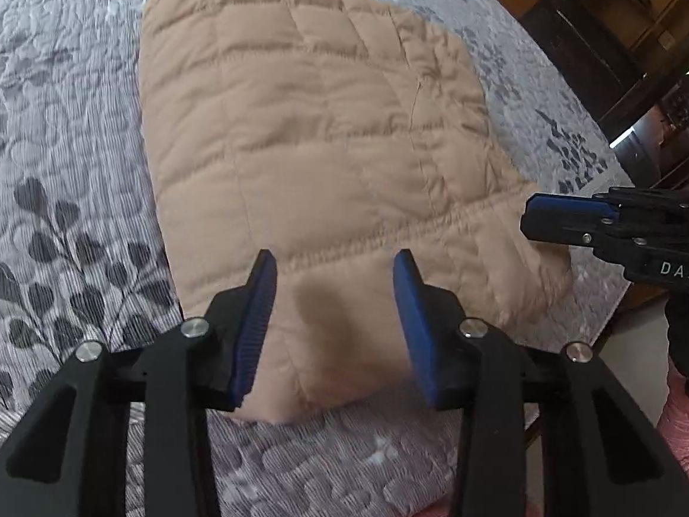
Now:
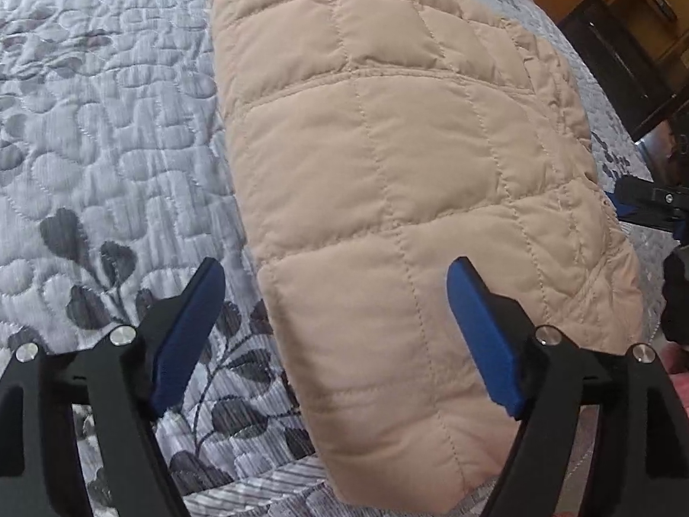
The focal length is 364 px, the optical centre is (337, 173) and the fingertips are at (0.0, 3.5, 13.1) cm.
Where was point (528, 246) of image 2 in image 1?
[357, 170]
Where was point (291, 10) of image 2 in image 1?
[186, 24]
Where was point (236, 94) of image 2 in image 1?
[148, 87]
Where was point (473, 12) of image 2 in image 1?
[355, 4]
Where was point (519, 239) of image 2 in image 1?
[348, 164]
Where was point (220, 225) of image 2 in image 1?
[140, 185]
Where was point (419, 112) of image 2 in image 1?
[263, 78]
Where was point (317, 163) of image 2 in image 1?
[187, 123]
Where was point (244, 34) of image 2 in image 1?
[155, 45]
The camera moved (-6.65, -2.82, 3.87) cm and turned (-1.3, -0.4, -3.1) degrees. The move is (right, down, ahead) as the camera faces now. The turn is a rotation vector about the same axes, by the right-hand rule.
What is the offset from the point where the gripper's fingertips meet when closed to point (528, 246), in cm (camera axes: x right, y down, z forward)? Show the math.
In image 1: (357, 170)
Lens distortion: too large to triangulate
Depth by eye ≈ 13.9 cm
Right of the camera ≈ 8.2 cm
Down from the camera ≈ 3.2 cm
Offset = (right, down, depth) - fingertips = (8.2, 3.2, 13.9) - (0.0, 3.5, 13.1) = (8.2, -0.3, 0.8) cm
Would closing now pinch that exact spot? no
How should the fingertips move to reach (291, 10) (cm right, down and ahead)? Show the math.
In image 1: (186, 24)
Lens distortion: too large to triangulate
Depth by eye ≈ 16.3 cm
Right of the camera ≈ -2.2 cm
Down from the camera ≈ -7.9 cm
Offset = (right, down, depth) - fingertips = (-2.2, -7.9, 16.3) - (0.0, 3.5, 13.1) = (-2.2, -11.4, 3.2) cm
Would closing now pinch that exact spot? no
